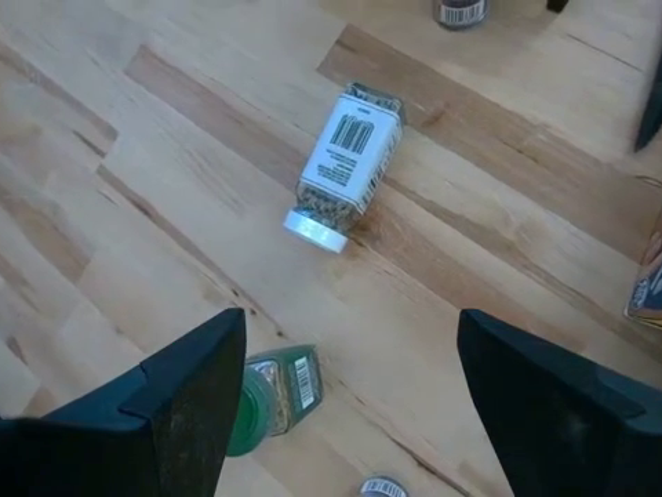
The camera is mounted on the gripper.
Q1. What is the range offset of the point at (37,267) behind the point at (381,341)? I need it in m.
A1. 0.077 m.

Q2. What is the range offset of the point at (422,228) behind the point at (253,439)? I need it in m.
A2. 0.097 m.

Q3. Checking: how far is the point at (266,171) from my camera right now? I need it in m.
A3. 0.348 m.

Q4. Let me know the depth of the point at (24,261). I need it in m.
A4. 0.397 m.

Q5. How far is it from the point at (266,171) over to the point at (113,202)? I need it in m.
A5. 0.144 m.

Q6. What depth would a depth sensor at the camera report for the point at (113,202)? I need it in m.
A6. 0.379 m.

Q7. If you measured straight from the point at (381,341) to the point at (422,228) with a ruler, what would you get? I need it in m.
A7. 0.085 m.

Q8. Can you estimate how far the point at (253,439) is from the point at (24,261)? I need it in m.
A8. 0.313 m.

